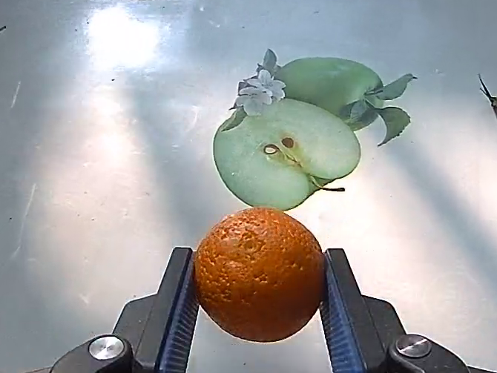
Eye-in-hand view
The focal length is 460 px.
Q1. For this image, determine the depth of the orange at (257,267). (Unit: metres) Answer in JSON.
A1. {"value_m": 0.101}

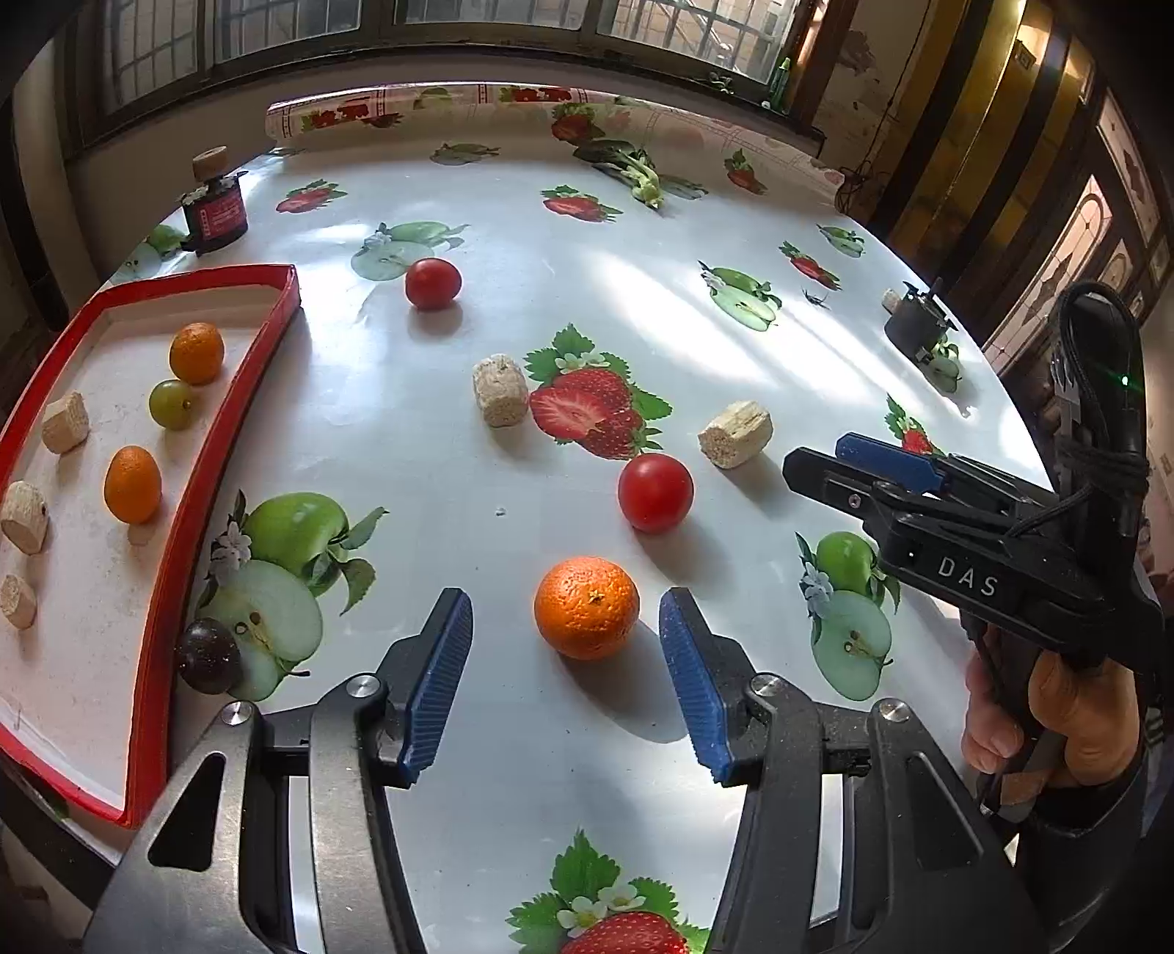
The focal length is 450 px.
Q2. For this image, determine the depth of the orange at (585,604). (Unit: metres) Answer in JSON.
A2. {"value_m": 0.141}

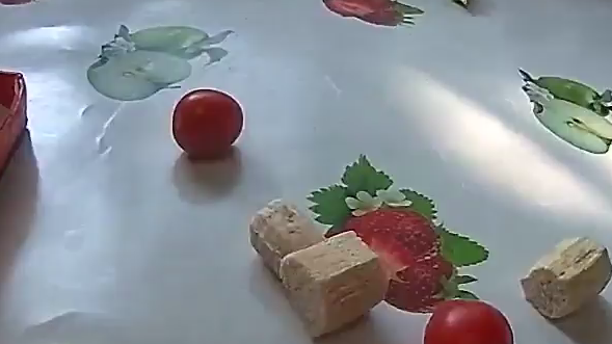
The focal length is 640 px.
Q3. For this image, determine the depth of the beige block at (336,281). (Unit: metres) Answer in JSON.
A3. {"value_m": 0.222}

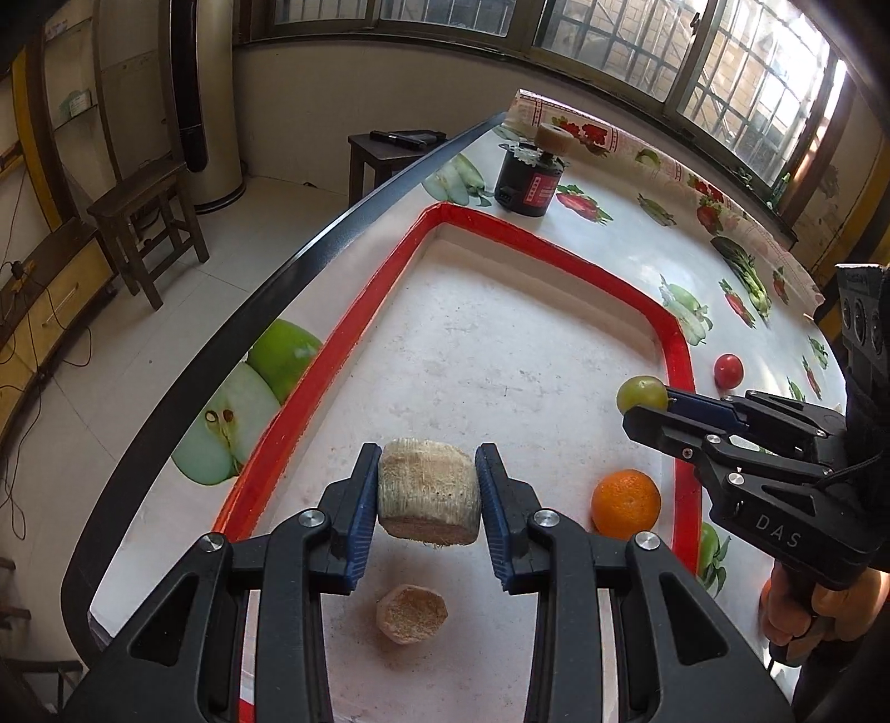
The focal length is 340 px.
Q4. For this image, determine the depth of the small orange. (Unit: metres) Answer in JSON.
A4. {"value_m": 0.127}

